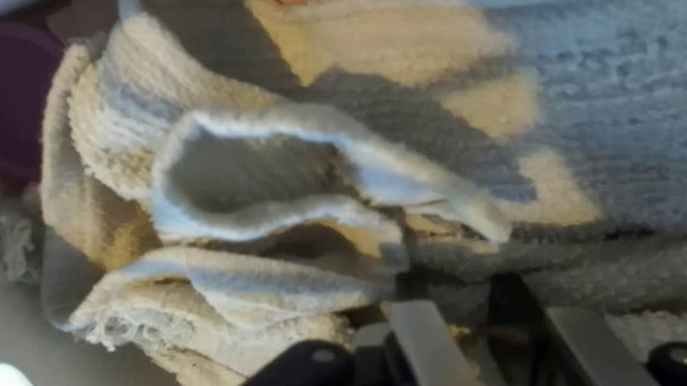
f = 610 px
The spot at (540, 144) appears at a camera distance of 0.140 metres.
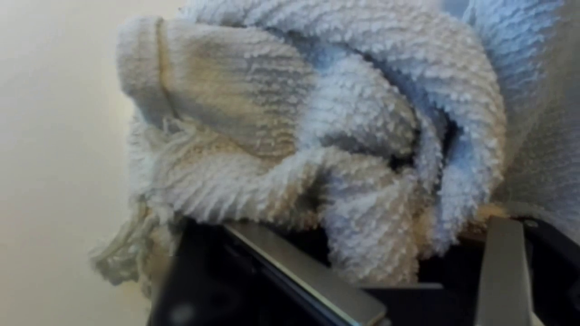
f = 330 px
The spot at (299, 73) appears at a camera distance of 0.101 metres.
